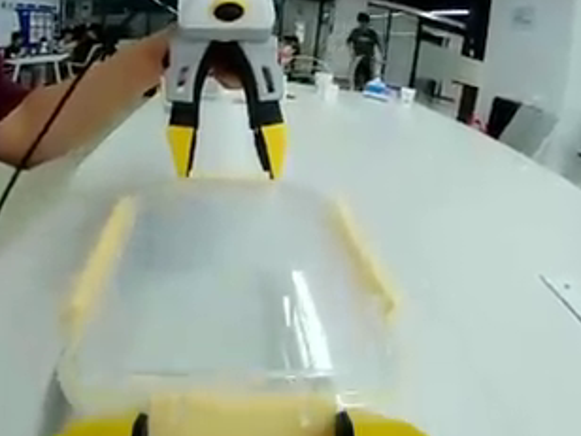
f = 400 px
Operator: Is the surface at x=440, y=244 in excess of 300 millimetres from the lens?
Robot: yes
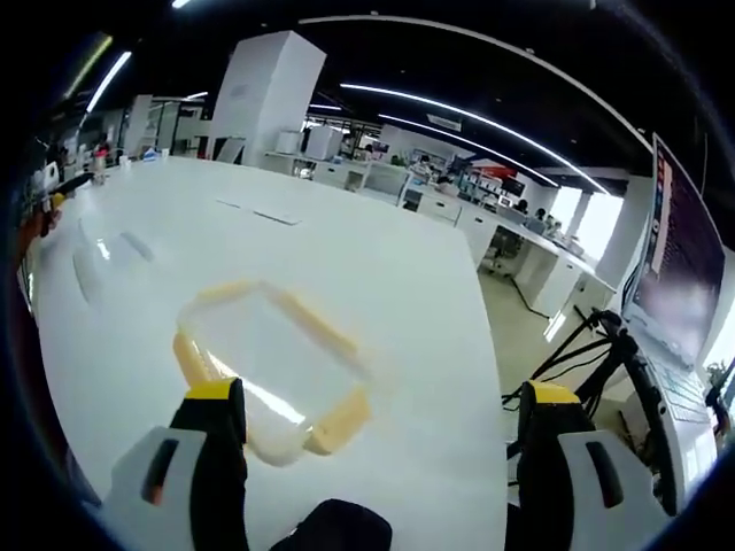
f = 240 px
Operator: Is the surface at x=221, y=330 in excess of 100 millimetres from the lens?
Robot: yes
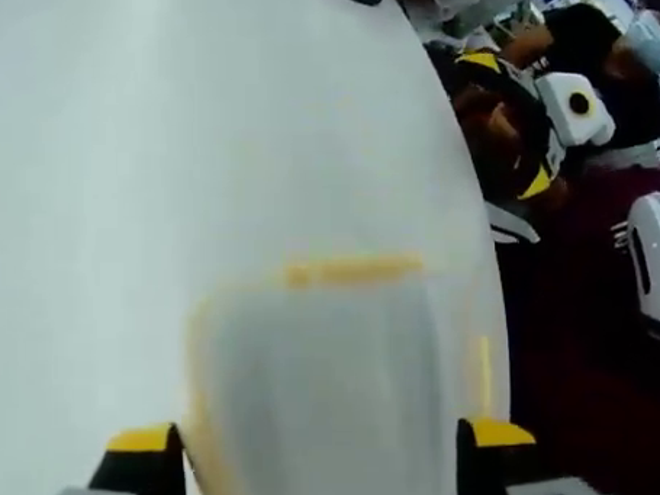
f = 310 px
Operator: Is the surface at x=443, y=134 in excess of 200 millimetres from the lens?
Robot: yes
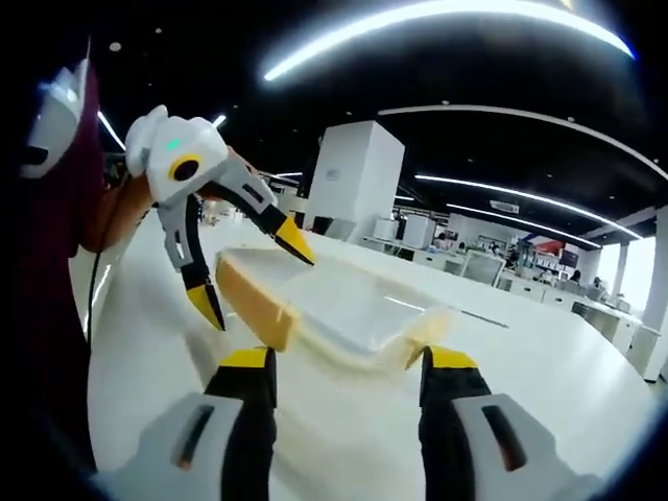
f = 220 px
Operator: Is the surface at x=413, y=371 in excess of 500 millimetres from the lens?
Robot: no
